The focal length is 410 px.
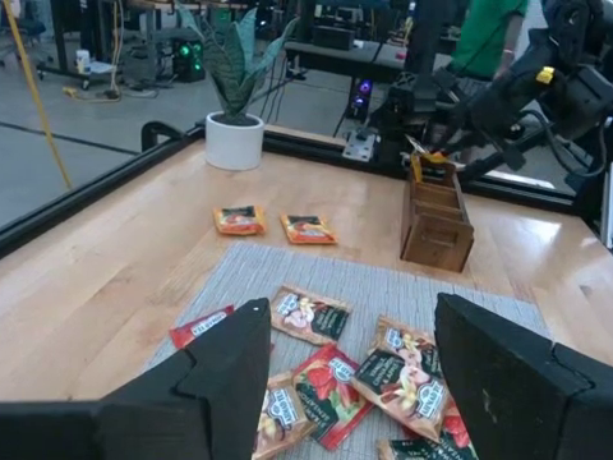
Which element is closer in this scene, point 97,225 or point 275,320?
point 275,320

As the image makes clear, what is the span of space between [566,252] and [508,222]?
0.093 metres

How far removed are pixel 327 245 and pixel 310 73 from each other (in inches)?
38.90

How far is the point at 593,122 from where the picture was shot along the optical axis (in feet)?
1.633

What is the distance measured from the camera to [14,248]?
0.421 meters

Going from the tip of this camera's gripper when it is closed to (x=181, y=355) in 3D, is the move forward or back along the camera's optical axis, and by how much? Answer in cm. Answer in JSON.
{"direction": "back", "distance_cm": 3.7}

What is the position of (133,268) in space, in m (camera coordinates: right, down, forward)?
(-0.176, 0.040, 0.423)

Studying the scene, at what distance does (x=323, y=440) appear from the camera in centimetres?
27.9

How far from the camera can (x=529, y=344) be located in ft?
0.241

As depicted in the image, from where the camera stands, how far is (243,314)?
93 millimetres

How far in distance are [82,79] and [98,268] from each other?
399.7 centimetres

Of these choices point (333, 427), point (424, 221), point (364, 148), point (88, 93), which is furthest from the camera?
point (88, 93)

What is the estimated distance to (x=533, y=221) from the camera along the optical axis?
2.193 ft

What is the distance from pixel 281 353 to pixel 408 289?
177 millimetres

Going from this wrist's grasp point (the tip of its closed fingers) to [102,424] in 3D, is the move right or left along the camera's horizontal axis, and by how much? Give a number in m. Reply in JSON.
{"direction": "left", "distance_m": 0.030}

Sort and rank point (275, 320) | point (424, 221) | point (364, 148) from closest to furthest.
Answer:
point (275, 320) < point (424, 221) < point (364, 148)

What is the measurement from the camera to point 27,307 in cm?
35.7

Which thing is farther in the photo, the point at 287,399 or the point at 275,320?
the point at 275,320

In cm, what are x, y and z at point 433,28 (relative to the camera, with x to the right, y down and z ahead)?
(20.0, -31.6, 64.7)

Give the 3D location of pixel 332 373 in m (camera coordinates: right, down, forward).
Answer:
(0.020, 0.112, 0.320)

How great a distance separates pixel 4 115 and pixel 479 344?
393.5 cm

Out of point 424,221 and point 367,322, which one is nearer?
point 367,322

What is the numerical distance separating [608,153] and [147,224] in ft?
2.355

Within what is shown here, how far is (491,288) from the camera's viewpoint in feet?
1.576

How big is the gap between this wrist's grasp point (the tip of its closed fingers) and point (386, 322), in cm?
28.0

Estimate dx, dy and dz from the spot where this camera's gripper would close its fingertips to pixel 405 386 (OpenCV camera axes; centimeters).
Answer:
(6.4, 9.8, 20.1)

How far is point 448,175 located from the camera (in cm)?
63.1
